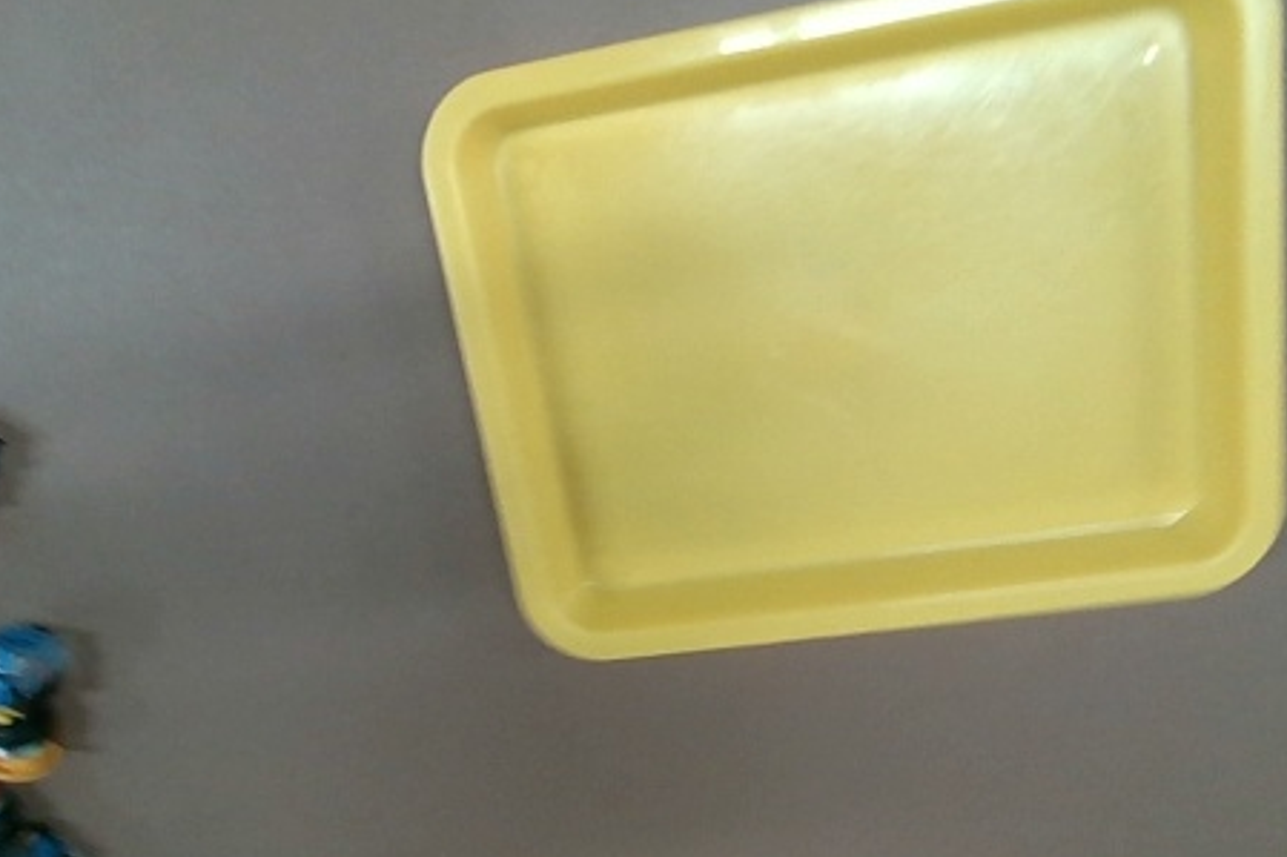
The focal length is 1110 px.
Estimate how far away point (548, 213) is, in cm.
48.5
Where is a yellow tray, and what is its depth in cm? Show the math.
Pixel: (869, 305)
Endpoints: (477, 405), (1280, 242)
Size in pixels = √((1280 - 477)² + (405 - 242)²) = 819 px
Real size ≈ 33.2 cm
Distance from the camera = focal length · real size / size in pixels = 1110 · 33.2 / 819 = 45.0 cm
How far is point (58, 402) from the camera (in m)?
0.548
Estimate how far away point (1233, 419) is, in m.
0.456
